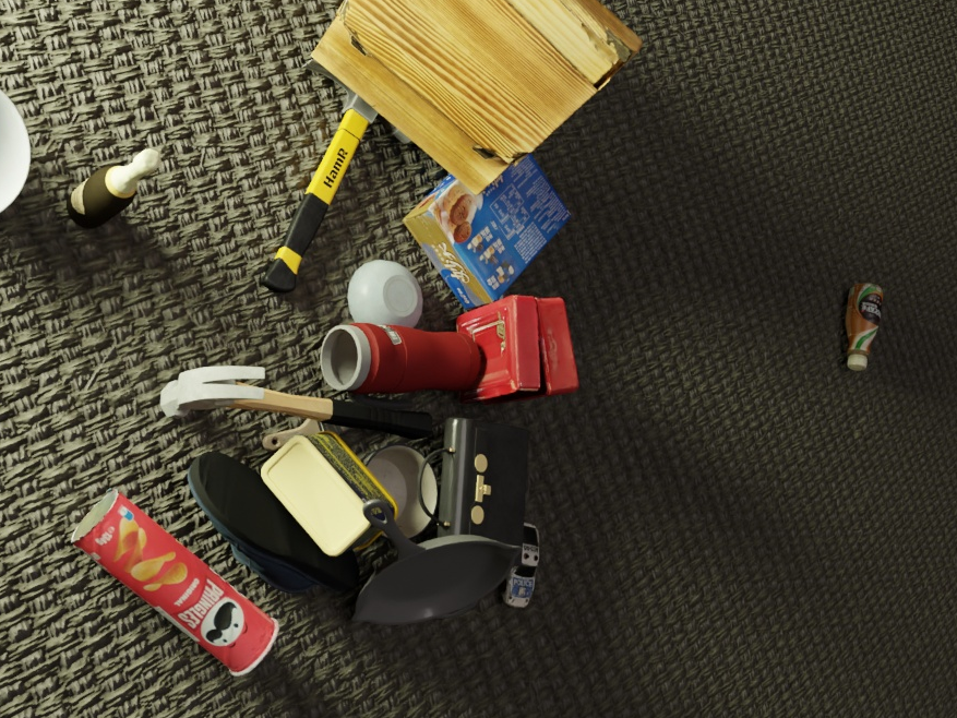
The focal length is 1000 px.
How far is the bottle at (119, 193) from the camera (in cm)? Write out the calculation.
Opposite edges: (71, 219), (159, 153)
Actual span across the view: about 10.9 cm
Span in the image = sqrt((159 - 71)^2 + (219 - 153)^2) = 110 px
Distance from the camera = focal length * actual span / span in the image = 1000 * 10.9 / 110 = 99.1 cm
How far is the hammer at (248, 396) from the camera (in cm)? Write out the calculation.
Opposite edges: (162, 389), (430, 415)
Actual span across the view: about 30.5 cm
Span in the image = sqrt((430 - 162)^2 + (415 - 389)^2) = 269 px
Distance from the camera = focal length * actual span / span in the image = 1000 * 30.5 / 269 = 113.4 cm
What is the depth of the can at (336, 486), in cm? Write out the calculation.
Opposite edges: (285, 442), (371, 541)
Actual span across the view: about 14.4 cm
Span in the image = sqrt((371 - 285)^2 + (541 - 442)^2) = 131 px
Distance from the camera = focal length * actual span / span in the image = 1000 * 14.4 / 131 = 109.9 cm
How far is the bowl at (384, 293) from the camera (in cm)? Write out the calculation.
Opposite edges: (346, 295), (422, 295)
Actual span across the view: about 9.6 cm
Span in the image = 422 - 346 = 76 px
Distance from the camera = focal length * actual span / span in the image = 1000 * 9.6 / 76 = 126.3 cm
